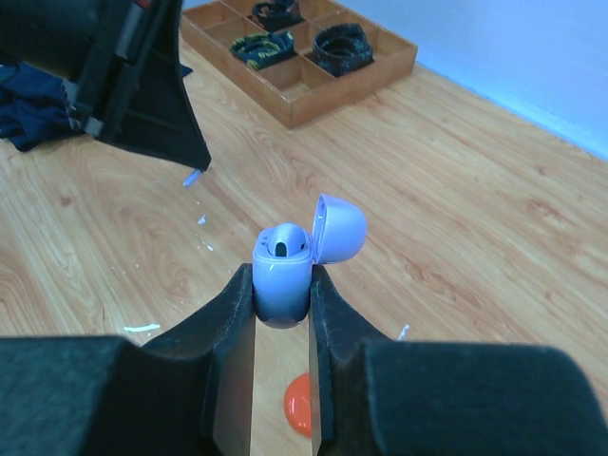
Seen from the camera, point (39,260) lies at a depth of 39.7 centimetres.
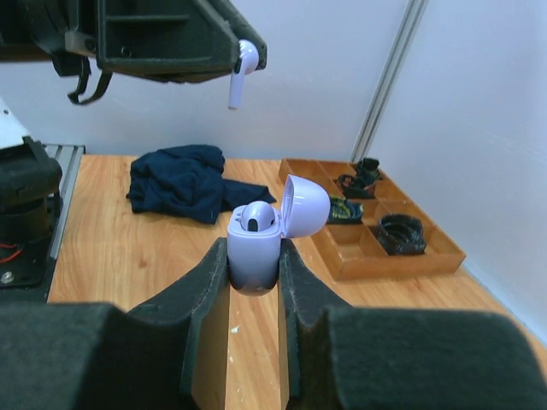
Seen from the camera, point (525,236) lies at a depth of 57.7 centimetres.
